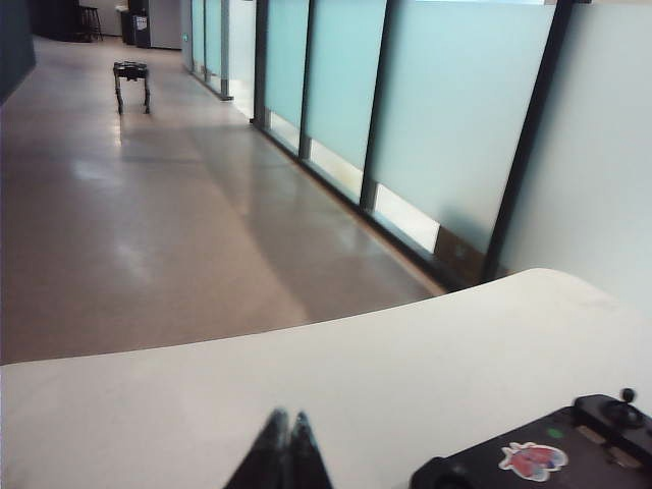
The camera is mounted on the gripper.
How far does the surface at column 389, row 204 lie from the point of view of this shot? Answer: 276.0cm.
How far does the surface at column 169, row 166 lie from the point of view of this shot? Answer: 343.2cm.
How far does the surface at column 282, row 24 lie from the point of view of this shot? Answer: 403.7cm.
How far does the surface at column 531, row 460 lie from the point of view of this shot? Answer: 32.0cm.
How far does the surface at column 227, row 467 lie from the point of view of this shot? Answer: 32.4cm.
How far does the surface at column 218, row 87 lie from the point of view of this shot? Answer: 625.3cm.
